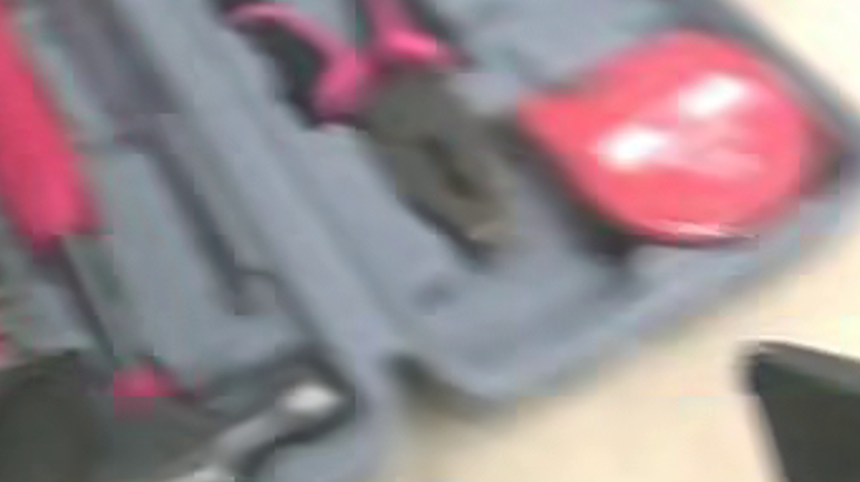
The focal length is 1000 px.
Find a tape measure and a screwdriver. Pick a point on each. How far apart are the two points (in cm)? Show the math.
Tape measure: pixel (684, 142), depth ≈ 24.3 cm
Screwdriver: pixel (16, 124), depth ≈ 25.4 cm
Gap in the image plane ≈ 16.7 cm
Depth gap = 25.4 - 24.3 = 1.1 cm
Total distance = sqrt(gap in the image plane^2 + depth gap^2) = sqrt(16.7^2 + 1.1^2) = 16.7 cm
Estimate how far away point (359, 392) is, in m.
0.22
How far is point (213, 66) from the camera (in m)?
0.26
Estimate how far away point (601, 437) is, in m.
0.23
